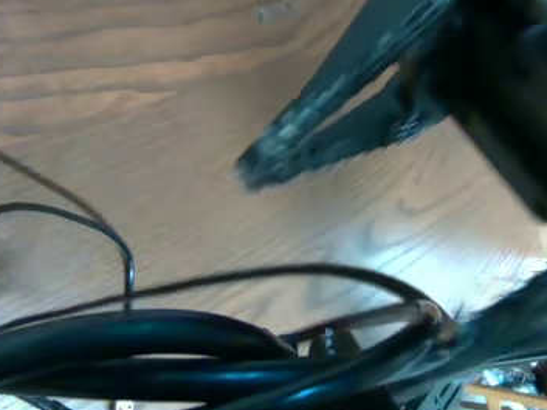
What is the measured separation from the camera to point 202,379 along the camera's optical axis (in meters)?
0.092

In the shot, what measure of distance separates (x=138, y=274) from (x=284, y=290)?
14.0cm

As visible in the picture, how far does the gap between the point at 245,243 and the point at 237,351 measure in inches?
12.46

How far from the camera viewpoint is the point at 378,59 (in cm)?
13.7

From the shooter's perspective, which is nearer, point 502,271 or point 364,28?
point 364,28

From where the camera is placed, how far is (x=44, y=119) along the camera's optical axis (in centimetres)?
30.2

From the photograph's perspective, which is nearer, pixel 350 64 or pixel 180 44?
pixel 350 64

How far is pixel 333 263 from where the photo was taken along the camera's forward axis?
48.7cm

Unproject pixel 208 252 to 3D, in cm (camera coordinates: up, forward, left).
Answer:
(-3.6, 38.4, 4.8)

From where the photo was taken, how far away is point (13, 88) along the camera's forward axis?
11.39 inches

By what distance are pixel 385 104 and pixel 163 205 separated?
222 millimetres

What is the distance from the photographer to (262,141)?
151mm

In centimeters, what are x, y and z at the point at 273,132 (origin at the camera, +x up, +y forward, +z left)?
(2.2, 14.8, 0.0)

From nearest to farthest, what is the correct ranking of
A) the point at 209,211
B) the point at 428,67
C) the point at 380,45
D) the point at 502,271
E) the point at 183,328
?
the point at 183,328 < the point at 380,45 < the point at 428,67 < the point at 209,211 < the point at 502,271

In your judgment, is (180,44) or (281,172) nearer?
(281,172)

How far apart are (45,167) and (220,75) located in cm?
15.0

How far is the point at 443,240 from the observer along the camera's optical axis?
639 mm

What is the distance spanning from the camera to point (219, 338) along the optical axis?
97 mm

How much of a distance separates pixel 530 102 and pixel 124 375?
117mm

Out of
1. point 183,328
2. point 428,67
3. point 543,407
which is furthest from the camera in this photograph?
point 543,407

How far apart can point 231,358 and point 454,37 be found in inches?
4.58

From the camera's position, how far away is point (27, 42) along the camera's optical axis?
11.57 inches

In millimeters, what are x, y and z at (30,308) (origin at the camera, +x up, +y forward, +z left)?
(-59, 299, 139)
